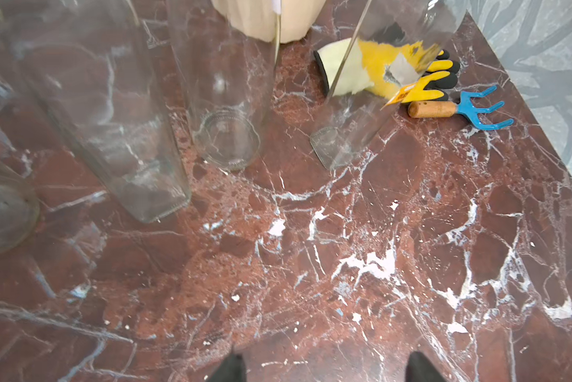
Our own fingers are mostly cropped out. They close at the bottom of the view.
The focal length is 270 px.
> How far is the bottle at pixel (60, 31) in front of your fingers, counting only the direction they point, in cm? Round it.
6
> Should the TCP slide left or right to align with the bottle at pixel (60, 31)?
left
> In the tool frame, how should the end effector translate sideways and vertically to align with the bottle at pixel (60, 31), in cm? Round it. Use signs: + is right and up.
-10, 10
